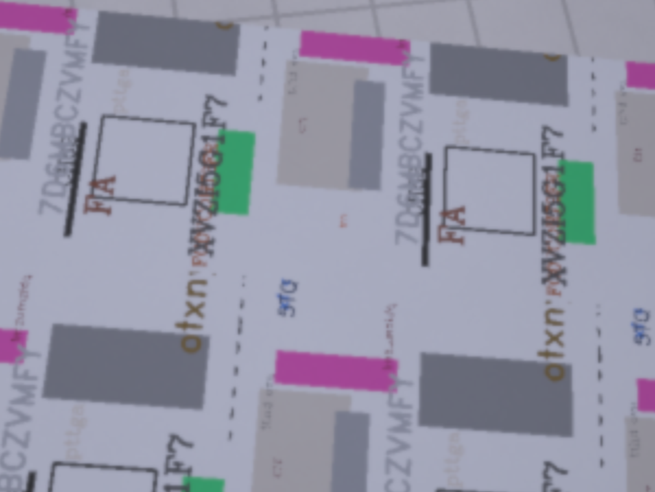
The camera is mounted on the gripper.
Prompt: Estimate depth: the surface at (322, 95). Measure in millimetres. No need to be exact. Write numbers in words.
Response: two hundred twenty-four millimetres

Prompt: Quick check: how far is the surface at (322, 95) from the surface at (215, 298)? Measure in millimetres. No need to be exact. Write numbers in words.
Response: fifty-four millimetres

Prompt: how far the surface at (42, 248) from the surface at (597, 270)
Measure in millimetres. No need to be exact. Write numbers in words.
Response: one hundred twenty millimetres

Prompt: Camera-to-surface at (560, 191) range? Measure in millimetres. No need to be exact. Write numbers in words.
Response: two hundred twenty-one millimetres

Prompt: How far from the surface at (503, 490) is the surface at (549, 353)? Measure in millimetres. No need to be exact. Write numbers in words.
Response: thirty-one millimetres

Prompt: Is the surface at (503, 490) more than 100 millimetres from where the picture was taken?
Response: yes

